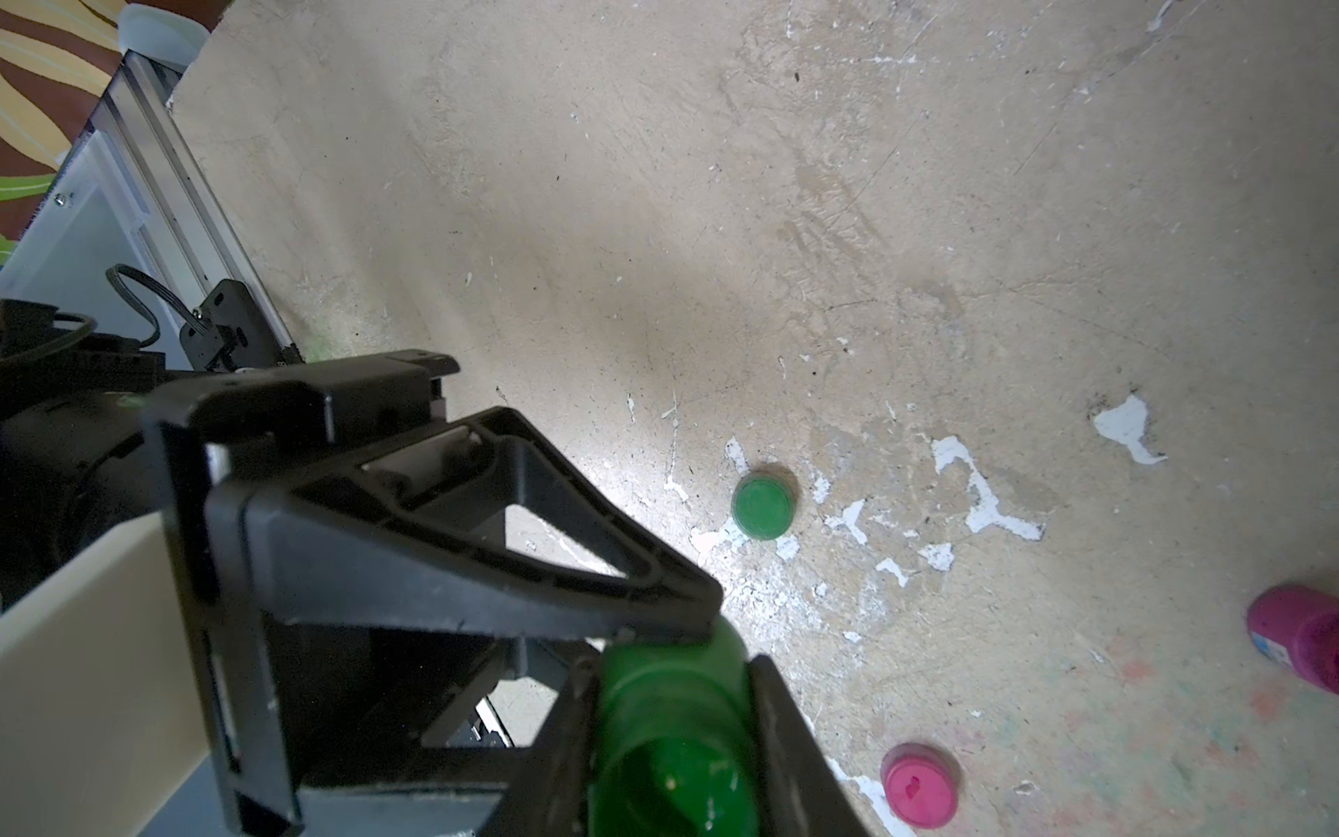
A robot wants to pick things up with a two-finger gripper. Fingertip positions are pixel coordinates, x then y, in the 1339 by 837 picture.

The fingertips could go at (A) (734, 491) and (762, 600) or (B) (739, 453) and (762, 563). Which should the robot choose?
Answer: B

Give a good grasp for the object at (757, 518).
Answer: [[716, 488], [812, 524]]

